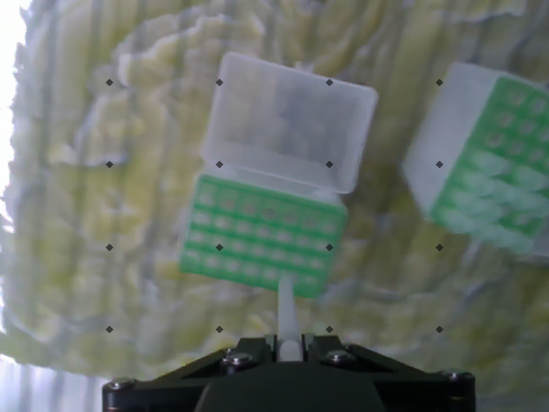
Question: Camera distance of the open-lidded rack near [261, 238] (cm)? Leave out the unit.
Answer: 42.1

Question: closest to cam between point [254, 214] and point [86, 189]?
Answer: point [254, 214]

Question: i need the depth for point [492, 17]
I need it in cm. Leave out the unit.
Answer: 47.8

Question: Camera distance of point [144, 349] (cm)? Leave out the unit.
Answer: 62.9

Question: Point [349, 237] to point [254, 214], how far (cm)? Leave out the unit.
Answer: 18.6

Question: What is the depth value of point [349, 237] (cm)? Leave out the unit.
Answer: 56.8

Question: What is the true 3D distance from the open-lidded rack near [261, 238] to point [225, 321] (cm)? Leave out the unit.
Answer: 22.5

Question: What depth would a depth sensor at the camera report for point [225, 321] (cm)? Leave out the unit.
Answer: 61.3

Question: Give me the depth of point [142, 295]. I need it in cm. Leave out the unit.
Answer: 60.1

